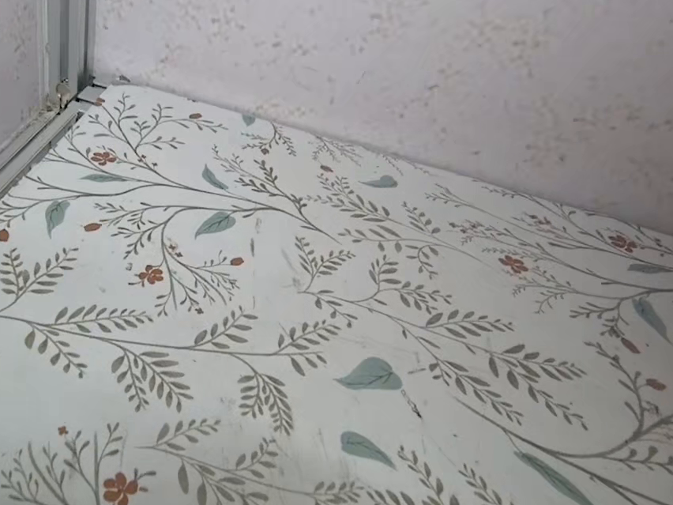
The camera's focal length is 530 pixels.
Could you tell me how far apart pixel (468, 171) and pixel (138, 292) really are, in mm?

Approx. 296mm.

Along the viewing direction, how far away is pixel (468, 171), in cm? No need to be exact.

Approx. 47cm.

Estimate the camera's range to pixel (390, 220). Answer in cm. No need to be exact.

Approx. 36cm.

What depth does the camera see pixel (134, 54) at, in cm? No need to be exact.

Approx. 43cm.

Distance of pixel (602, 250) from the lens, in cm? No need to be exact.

Approx. 39cm.

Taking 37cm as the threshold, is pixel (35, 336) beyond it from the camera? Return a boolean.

False

